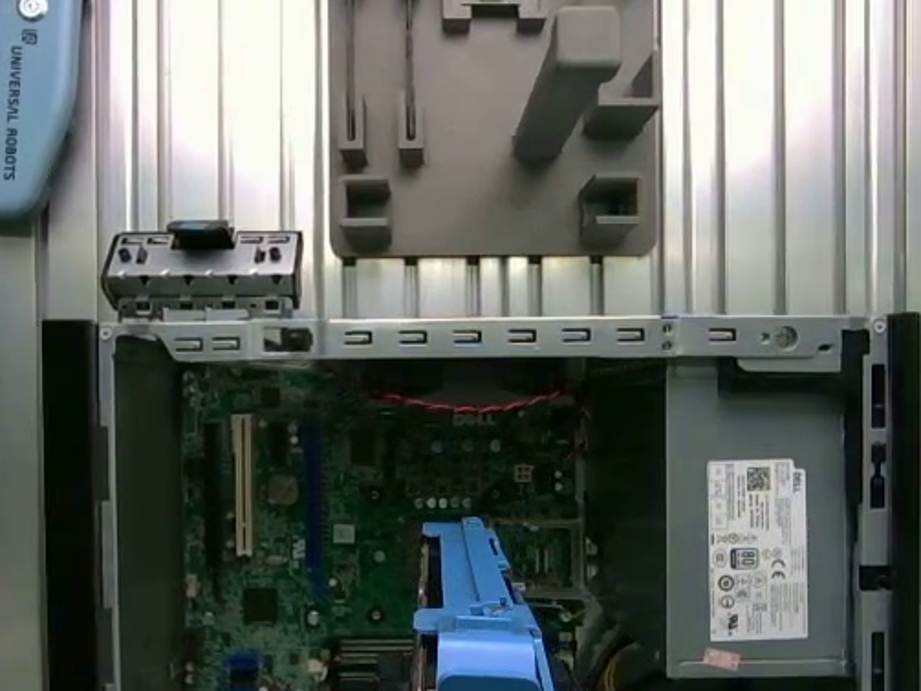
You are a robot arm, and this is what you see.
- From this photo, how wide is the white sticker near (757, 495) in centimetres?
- Close to 4cm.
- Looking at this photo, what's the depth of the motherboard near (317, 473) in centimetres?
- Maybe 44cm.
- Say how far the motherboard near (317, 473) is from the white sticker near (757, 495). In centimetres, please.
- It's about 25cm.
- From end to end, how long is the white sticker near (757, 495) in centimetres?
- I'd put the white sticker near (757, 495) at 8cm.
